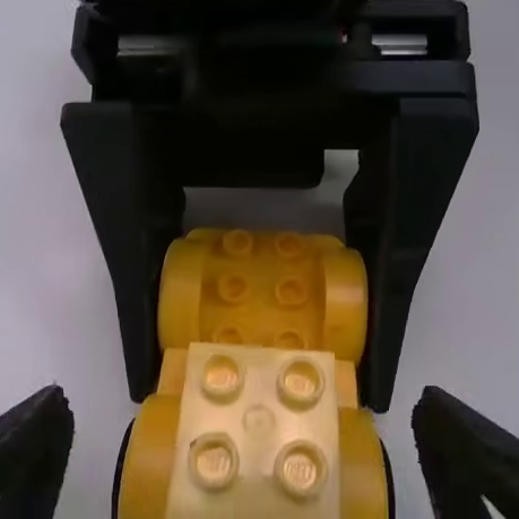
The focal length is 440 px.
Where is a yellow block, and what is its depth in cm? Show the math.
Pixel: (273, 290)
Endpoints: (161, 286), (366, 301)
Apparent size = sqrt((366 - 161)**2 + (301 - 286)**2) = 206 px
Physical size ~ 5.1 cm
Distance = focal length * physical size / apparent size = 440 * 5.1 / 206 = 10.9 cm
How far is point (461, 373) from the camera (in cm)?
13.8
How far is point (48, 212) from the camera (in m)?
0.176
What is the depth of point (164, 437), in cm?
8.6
